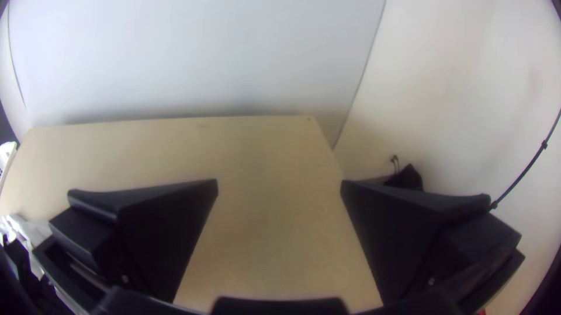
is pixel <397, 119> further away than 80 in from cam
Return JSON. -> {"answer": false}
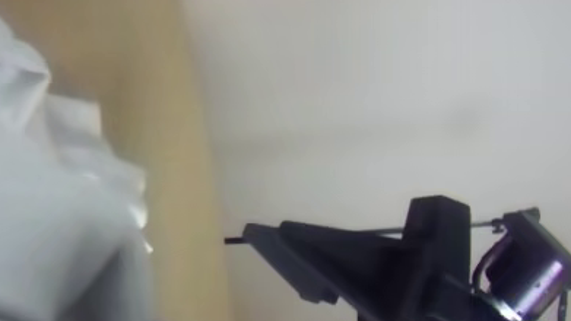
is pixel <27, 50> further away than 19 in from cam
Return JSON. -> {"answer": false}
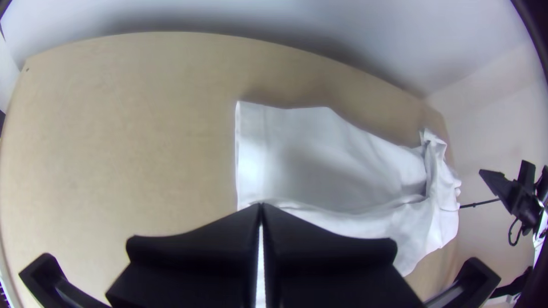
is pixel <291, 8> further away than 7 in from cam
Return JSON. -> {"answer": true}
